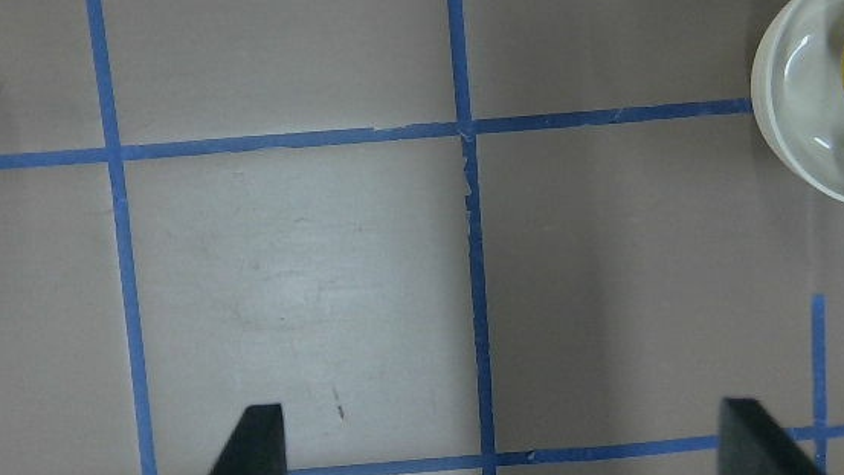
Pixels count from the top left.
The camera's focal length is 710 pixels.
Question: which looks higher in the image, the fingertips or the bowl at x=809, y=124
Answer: The bowl at x=809, y=124.

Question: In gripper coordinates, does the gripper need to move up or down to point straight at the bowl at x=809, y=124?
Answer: Up.

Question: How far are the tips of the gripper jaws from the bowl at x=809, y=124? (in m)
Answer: 0.414 m.

